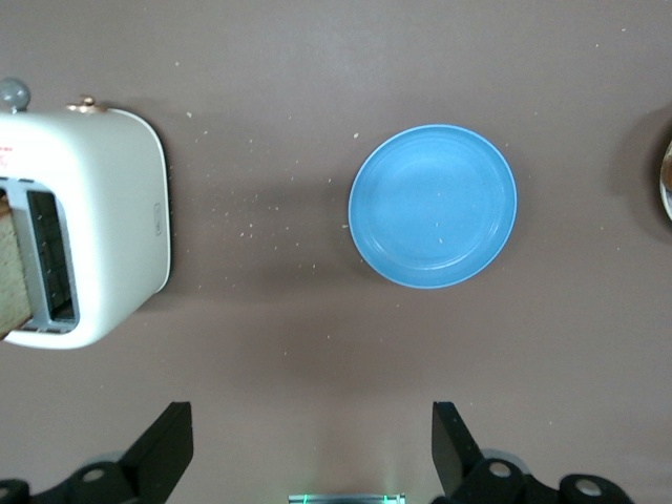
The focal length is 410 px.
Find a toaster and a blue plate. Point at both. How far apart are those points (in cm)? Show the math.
Toaster: pixel (85, 184), depth ≈ 34.7 cm
Blue plate: pixel (433, 209), depth ≈ 50.0 cm
Offset across the image ≈ 33.3 cm
Depth offset = 50.0 - 34.7 = 15.3 cm
Total distance = √(offset across the image² + depth offset²) = √(33.3² + 15.3²) = 36.6 cm
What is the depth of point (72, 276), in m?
0.369
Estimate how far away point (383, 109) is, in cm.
46.8
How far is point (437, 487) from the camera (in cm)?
66.7
